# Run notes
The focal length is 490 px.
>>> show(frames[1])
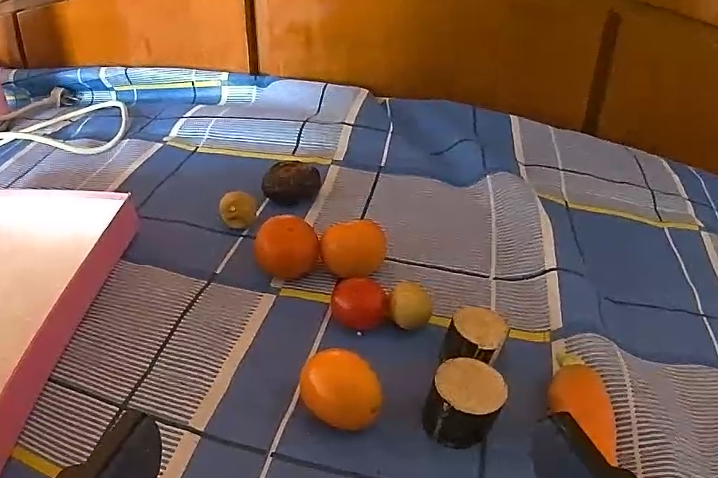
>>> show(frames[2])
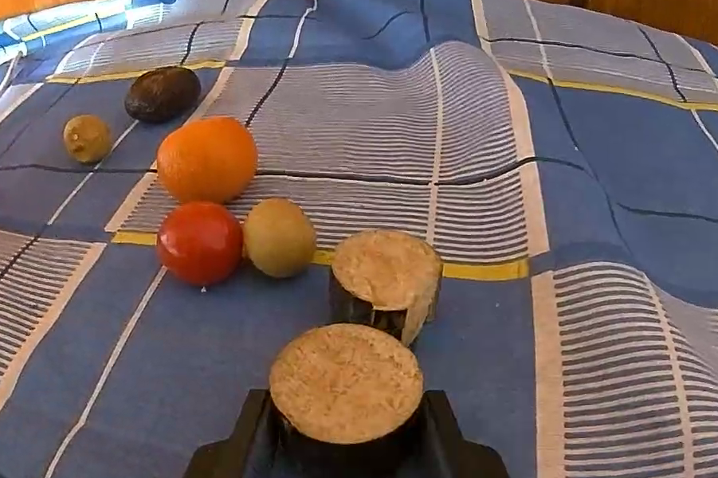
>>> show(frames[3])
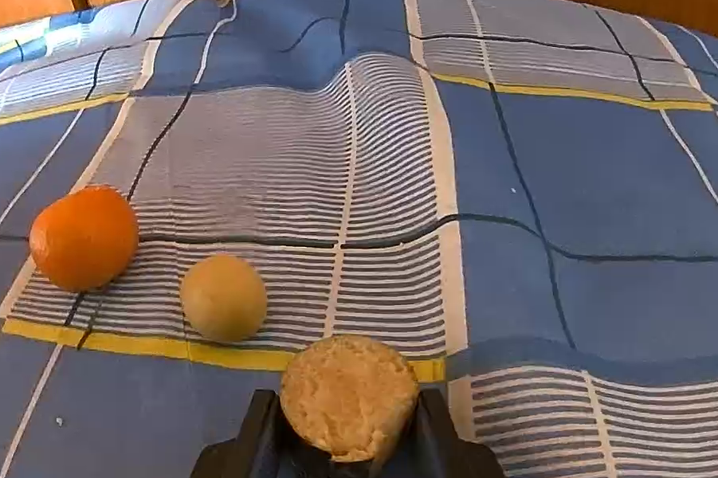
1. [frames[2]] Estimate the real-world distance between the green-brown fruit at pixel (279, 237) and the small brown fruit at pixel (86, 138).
They're about 14.4 centimetres apart.
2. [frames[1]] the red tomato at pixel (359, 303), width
That'd be about 3.1 centimetres.
